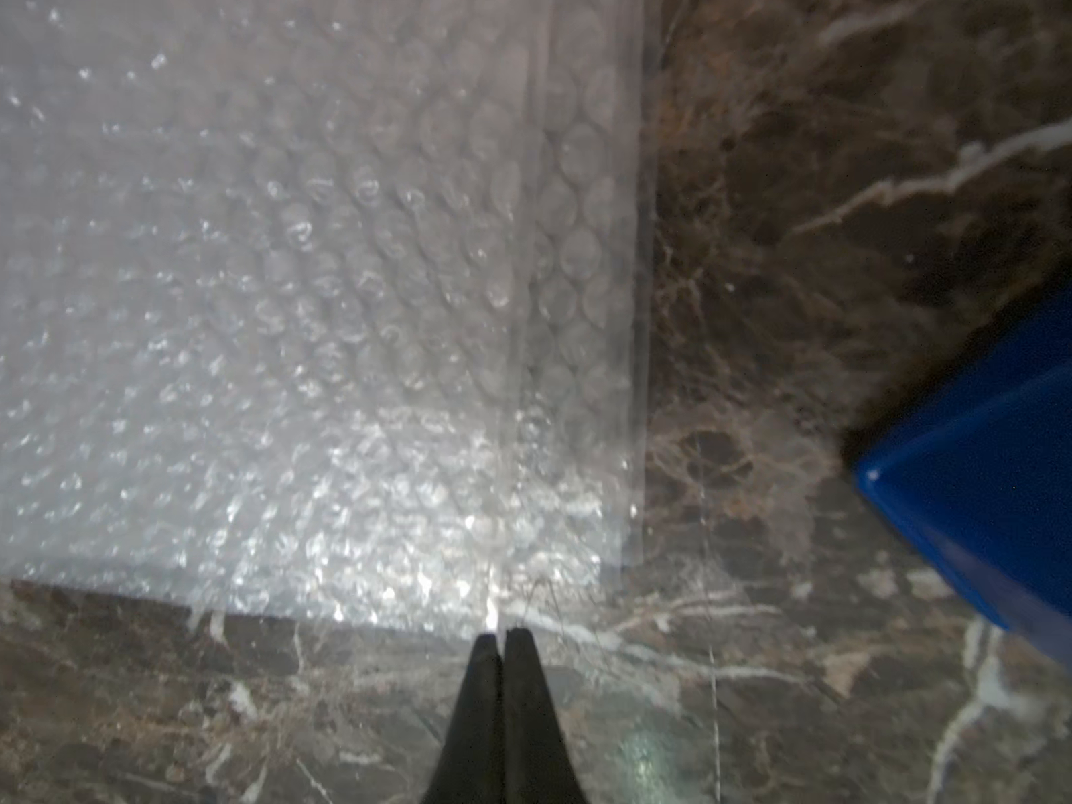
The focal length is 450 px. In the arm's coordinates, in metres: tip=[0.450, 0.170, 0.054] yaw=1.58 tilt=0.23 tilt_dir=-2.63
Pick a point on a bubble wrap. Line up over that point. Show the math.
Bubble wrap: at (199, 219)
Where the gripper would land: (520, 552)
Offset right in the picture: about -0.079 m
Offset up in the picture: about 0.084 m
Picture right, in the arm's axes = (cos(yaw), sin(yaw)) = (cos(1.58), sin(1.58)) = (-0.009, 1.000)
Picture up, in the arm's axes = (-sin(yaw), cos(yaw)) = (-1.000, -0.009)
Move = offset right * picture right + offset up * picture up = -0.079 * (-0.009, 1.000) + 0.084 * (-1.000, -0.009) = (-0.083, -0.080) m
Target = tip + move = (0.450, 0.170) + (-0.083, -0.080) = (0.367, 0.090) m
Distance to move = sqrt((-0.083)^2 + (-0.080)^2) = 0.115 m
Lined up before the move (within 0.02 m)? 0.115 >= 0.02, so no
